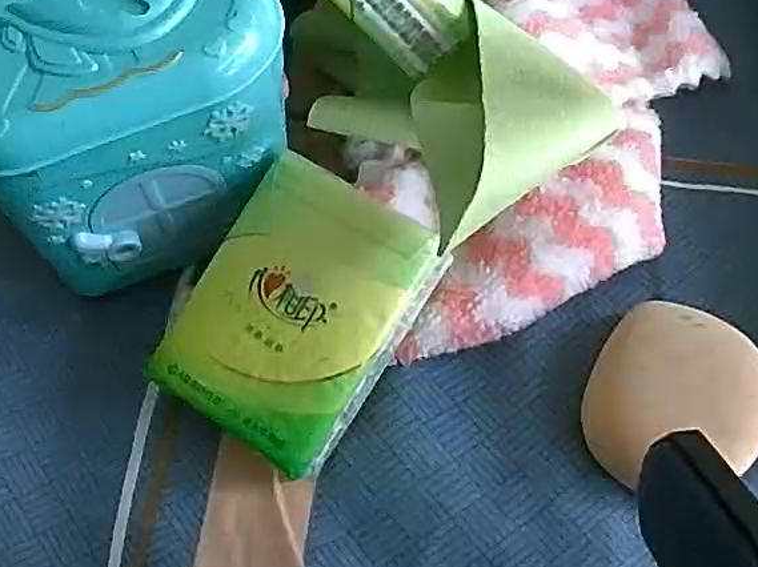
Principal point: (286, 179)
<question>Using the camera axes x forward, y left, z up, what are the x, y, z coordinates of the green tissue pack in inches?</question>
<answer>(7.1, 0.0, -1.1)</answer>
